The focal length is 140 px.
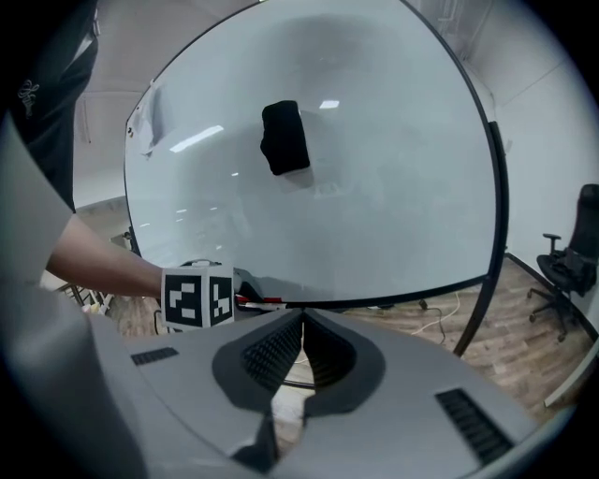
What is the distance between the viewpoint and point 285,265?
0.853 feet

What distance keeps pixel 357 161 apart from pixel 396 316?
1.463 m

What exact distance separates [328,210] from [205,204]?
259 millimetres

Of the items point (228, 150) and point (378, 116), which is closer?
point (378, 116)

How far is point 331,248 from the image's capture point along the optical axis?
0.757 ft

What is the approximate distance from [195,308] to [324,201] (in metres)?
0.215

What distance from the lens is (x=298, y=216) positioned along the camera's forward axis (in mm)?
230

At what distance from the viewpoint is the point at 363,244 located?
0.711 feet

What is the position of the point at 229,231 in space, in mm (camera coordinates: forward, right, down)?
(271, -148, -14)

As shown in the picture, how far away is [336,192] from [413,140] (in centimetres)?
15.0

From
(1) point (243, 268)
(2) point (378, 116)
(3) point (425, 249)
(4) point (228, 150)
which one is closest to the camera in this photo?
(2) point (378, 116)

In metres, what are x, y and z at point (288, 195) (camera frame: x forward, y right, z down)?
(0.224, -0.021, -0.070)

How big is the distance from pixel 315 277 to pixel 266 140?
23.9 centimetres

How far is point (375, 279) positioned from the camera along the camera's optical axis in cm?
22.6

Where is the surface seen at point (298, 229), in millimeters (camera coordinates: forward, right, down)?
(236, -6, -15)

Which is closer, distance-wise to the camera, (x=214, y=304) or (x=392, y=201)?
(x=214, y=304)

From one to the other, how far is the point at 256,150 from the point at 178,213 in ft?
0.911

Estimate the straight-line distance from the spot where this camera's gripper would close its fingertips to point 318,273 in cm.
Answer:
14.7

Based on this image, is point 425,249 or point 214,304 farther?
point 425,249

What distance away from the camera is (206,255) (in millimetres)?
309

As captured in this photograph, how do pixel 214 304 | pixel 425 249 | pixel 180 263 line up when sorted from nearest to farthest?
pixel 214 304 < pixel 425 249 < pixel 180 263

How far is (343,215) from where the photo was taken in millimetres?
213

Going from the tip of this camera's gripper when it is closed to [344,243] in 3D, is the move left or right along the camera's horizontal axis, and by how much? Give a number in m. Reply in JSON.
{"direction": "right", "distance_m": 0.077}

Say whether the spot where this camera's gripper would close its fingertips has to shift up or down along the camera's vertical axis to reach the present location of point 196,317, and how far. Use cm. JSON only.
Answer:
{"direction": "down", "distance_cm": 2.6}

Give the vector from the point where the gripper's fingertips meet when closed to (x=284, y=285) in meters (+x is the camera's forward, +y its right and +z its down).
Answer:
(0.167, -0.027, 0.042)

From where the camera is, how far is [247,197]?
0.794ft

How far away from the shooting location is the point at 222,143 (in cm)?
22.5
